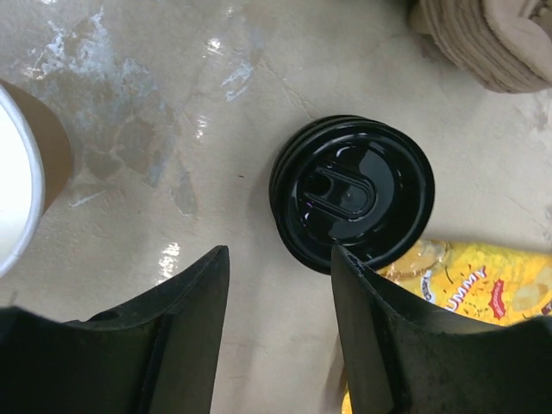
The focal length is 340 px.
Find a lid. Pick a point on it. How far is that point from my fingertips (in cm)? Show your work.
Where the fingertips would meet: at (279, 253), depth ~ 14.9 cm
Lid: at (354, 185), depth ~ 20.0 cm
Ahead = object depth - fingertip depth = 20.0 - 14.9 = 5.1 cm
Right of the fingertips ~ 4.3 cm
Down from the fingertips ~ -3.4 cm
Total distance = sqrt(ahead**2 + right**2 + down**2) = sqrt(5.1**2 + 4.3**2 + (-3.4)**2) = 7.5 cm
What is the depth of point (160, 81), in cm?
18.7
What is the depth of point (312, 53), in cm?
20.9
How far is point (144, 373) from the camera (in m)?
0.059
